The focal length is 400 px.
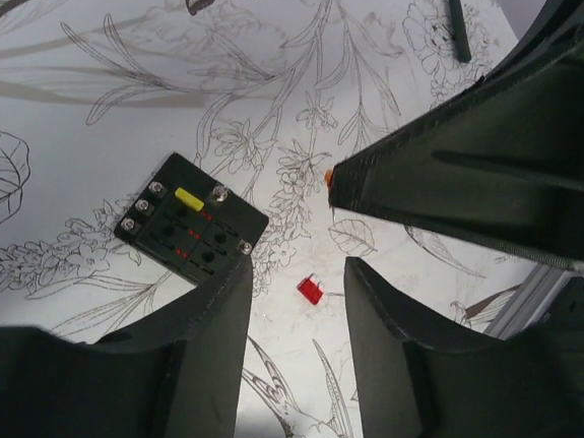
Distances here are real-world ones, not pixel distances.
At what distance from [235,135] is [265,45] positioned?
8.9 centimetres

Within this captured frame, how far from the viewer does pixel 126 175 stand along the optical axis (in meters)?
0.268

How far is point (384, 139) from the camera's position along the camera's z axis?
0.130 meters

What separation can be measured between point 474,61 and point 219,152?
337mm

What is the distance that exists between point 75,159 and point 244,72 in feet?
0.470

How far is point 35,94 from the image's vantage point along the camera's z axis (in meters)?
0.253

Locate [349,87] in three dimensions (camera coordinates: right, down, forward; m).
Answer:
(0.054, -0.121, 0.365)

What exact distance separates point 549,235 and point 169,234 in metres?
0.206

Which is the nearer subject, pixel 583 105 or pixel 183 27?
pixel 583 105

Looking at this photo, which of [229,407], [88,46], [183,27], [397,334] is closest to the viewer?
[397,334]

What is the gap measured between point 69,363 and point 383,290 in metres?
0.080

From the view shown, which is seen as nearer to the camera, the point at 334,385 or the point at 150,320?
the point at 150,320

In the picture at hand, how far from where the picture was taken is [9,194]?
9.36 inches

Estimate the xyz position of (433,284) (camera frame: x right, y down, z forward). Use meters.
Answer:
(0.131, 0.060, 0.366)

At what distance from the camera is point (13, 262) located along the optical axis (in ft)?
0.764

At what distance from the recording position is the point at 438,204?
127 mm

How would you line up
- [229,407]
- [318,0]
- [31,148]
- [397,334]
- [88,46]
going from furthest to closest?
[318,0]
[88,46]
[31,148]
[229,407]
[397,334]

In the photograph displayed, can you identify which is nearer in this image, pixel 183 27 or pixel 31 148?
pixel 31 148

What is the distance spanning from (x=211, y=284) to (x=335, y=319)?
220 millimetres

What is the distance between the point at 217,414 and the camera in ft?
0.310

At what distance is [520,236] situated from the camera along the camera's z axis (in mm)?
125

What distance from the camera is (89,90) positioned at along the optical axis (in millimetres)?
268

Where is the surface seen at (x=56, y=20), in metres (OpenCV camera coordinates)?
(-0.158, -0.133, 0.266)
